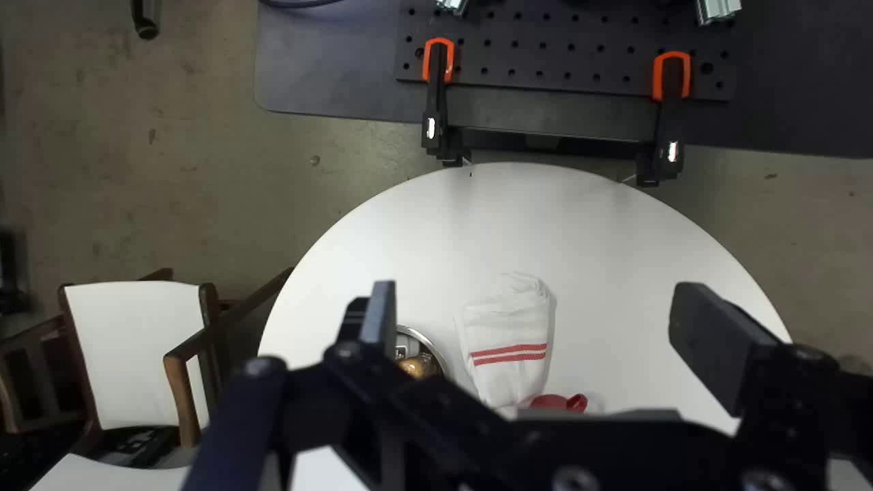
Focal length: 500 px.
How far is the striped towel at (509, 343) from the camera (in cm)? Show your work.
Actual size ≈ 12.6 cm
Edges: (460, 341), (552, 345)
Apparent size = sqrt((552 - 460)^2 + (345 - 341)^2) = 92 px
Depth = focal length * actual size / apparent size = 500 * 12.6 / 92 = 68.5 cm
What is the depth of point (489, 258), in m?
0.700
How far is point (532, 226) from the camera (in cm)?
68.4
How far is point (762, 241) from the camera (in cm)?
138.7
